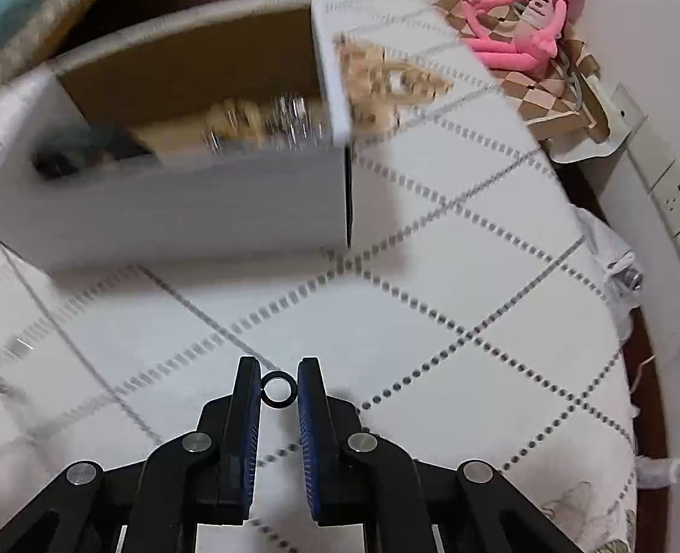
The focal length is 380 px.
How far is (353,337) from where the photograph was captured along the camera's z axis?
154 mm

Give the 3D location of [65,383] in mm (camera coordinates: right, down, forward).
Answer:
(-132, 54, 143)

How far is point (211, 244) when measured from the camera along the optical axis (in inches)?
6.47

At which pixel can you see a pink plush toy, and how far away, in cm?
(525, 22), 52.2 cm

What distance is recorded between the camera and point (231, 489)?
6.4cm

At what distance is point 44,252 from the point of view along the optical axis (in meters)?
0.15

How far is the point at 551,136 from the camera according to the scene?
0.52 metres

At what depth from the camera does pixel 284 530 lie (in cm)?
12.0

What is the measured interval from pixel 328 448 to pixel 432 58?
26.4cm

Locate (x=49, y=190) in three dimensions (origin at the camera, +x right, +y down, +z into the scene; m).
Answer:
(-0.111, -0.034, 0.112)

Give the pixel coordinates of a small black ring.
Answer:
[279,388]

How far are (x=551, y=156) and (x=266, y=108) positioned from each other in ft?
1.70

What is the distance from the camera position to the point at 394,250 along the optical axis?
17.1 cm

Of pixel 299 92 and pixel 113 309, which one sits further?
pixel 299 92

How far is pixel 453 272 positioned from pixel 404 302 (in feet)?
0.09

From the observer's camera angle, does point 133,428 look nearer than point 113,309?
Yes

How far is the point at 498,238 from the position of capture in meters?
0.17

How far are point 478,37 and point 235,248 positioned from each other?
73.8 centimetres
